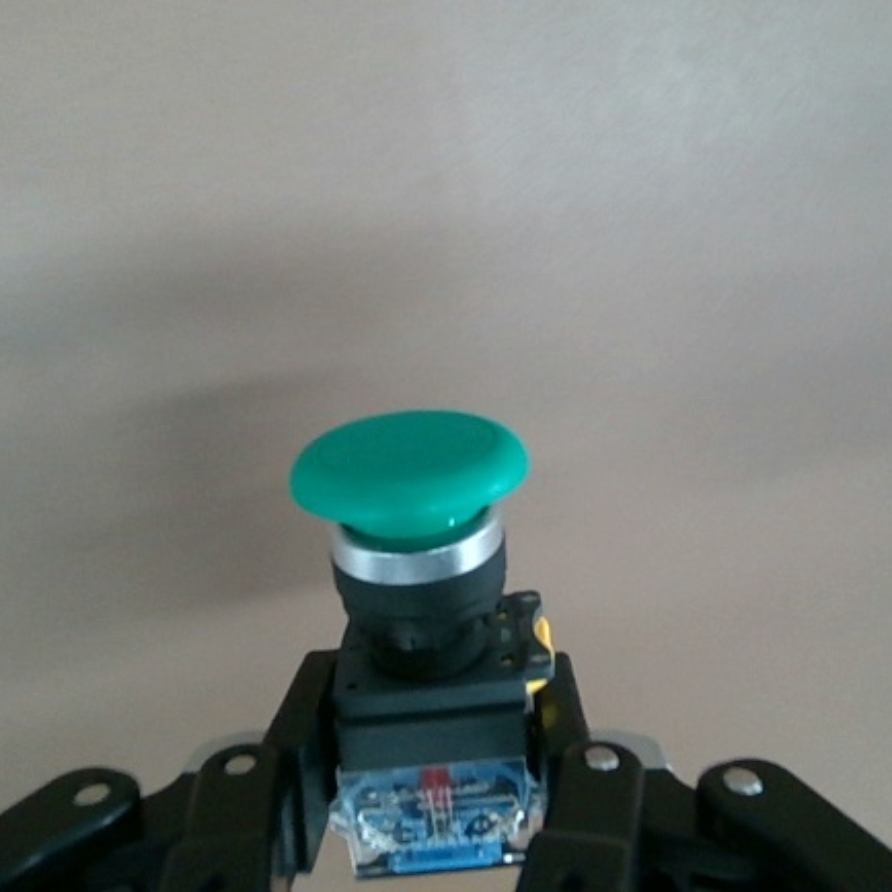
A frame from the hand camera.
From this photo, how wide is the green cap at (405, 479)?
3.8 centimeters
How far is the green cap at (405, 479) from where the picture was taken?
12.5 centimeters
